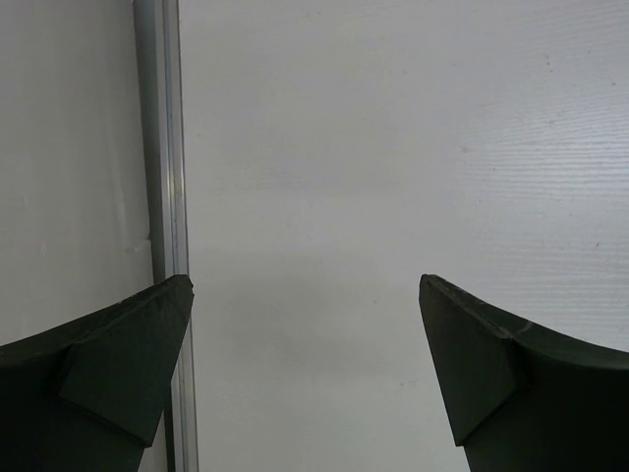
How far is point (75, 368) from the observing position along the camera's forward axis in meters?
0.081

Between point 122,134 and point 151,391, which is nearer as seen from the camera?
point 151,391

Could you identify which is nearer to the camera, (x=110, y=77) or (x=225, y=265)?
(x=225, y=265)

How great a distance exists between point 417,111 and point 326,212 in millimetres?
108

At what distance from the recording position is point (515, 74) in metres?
0.279

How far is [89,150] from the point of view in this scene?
365mm

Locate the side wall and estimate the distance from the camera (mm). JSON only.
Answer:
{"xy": [69, 147], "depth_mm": 342}

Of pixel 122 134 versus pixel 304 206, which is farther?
pixel 122 134

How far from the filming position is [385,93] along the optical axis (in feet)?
1.008

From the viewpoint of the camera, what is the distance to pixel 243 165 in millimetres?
348

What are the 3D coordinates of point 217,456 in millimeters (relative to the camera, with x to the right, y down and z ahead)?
(-98, 211, 374)

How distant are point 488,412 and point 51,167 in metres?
0.372

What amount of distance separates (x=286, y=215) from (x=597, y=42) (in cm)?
26.0

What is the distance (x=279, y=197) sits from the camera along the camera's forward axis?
1.112ft

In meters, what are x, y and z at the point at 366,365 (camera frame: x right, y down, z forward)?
(0.041, 0.105, 0.325)

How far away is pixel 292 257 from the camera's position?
1.112ft

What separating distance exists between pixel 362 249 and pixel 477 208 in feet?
0.310

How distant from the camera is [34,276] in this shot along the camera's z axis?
0.310 metres
